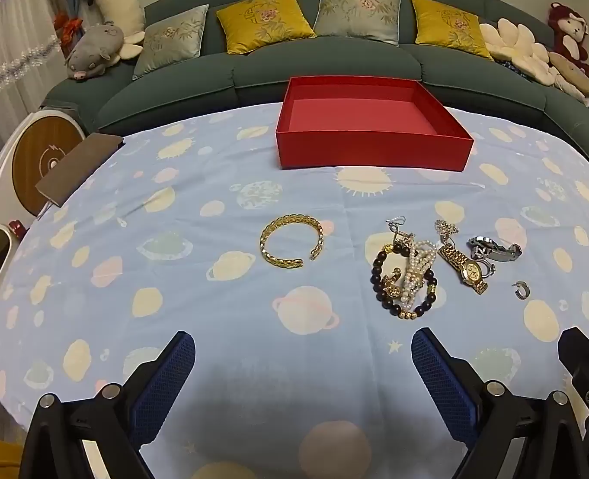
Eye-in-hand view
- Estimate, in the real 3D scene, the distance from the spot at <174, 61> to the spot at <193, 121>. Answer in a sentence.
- The straight-line distance between the spot at <174, 61> and the spot at <193, 121> is 97.2 cm.
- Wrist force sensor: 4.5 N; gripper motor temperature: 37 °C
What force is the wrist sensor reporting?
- The wrist sensor is reporting 4.5 N.
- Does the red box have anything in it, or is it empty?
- The red box is empty.
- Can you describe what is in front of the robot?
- A table with a light blue, spotted cloth holds several pieces of jewelry, including a gold bracelet, a dark bead bracelet, a pearl strand and a watch. A red open-topped box sits behind them. Beyond the table is a green sofa with cushions and stuffed toys.
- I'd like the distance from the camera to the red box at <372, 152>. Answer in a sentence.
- From the viewpoint of this photo, the red box at <372, 152> is 29.3 cm away.
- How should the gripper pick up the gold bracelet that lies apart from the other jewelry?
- Grip its band gently from above with light force so it doesn't bend, then lift it straight up.
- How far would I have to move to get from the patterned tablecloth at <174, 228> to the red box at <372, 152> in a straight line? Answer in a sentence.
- The real-world distance between the patterned tablecloth at <174, 228> and the red box at <372, 152> is approximately 24.0 cm.
